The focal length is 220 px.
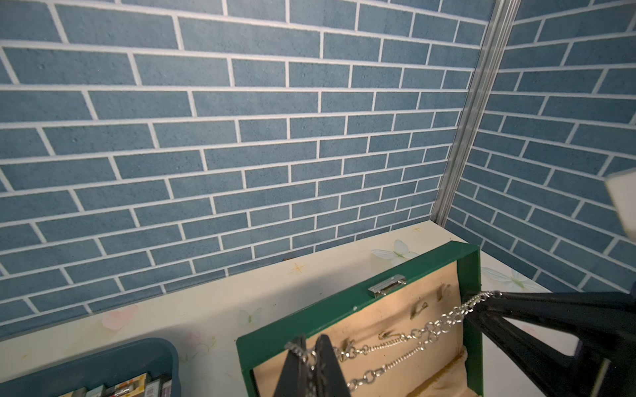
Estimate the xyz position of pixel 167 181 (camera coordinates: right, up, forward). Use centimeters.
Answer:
(-23.2, 4.8, 35.9)

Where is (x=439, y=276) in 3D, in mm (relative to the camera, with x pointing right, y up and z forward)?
(114, -53, 197)

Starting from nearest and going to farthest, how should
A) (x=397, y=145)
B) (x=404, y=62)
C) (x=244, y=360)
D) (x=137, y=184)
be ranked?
1. (x=244, y=360)
2. (x=137, y=184)
3. (x=404, y=62)
4. (x=397, y=145)

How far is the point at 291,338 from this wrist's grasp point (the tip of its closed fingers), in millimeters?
51

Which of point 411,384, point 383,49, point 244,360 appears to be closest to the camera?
point 244,360

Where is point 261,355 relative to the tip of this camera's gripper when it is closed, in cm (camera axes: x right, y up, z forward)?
(-2.9, -2.8, 3.5)

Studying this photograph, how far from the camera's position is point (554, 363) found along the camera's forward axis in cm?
12.0

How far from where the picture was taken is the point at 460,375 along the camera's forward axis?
9.10 inches

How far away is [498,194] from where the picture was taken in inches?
21.62

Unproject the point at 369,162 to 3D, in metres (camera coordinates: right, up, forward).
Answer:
(0.139, 0.110, 0.522)

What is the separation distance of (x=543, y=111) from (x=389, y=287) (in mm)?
562

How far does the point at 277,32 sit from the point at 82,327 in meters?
0.552

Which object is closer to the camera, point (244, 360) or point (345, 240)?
point (244, 360)

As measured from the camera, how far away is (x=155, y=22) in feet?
0.909

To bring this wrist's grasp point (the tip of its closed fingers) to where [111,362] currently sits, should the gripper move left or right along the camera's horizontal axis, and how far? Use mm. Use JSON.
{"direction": "left", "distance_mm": 253}

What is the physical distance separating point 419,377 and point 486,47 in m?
0.638

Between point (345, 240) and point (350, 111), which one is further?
point (345, 240)

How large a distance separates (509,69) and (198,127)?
0.653 meters

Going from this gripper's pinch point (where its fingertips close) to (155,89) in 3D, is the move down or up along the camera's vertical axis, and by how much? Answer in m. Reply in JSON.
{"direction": "up", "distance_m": 0.208}

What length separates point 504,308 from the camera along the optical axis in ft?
0.464

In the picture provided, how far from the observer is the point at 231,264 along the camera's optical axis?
1.584 feet

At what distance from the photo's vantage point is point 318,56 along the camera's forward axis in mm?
377

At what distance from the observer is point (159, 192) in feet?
1.185

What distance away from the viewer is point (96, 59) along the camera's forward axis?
0.268 meters

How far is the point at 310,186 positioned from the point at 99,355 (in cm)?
40.0

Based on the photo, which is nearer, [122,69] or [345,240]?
[122,69]

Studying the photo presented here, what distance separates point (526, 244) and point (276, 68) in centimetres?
64.5
